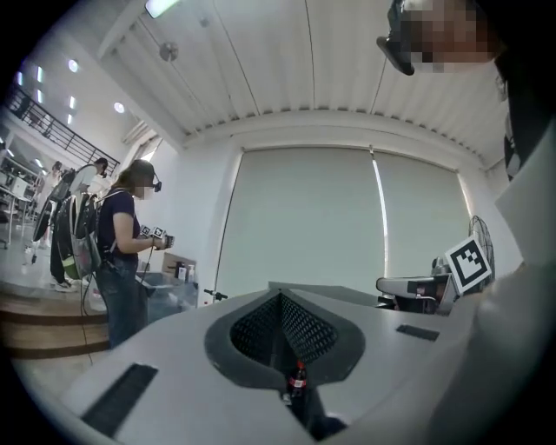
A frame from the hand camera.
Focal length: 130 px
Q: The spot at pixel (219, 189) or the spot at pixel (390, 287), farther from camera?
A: The spot at pixel (219, 189).
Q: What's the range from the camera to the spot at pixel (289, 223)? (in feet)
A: 4.2 feet.
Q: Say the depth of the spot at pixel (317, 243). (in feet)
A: 3.9 feet.
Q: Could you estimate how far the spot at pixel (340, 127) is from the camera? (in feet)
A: 4.0 feet.
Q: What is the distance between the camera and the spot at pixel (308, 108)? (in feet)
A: 4.1 feet.
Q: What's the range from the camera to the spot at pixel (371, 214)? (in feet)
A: 3.7 feet.
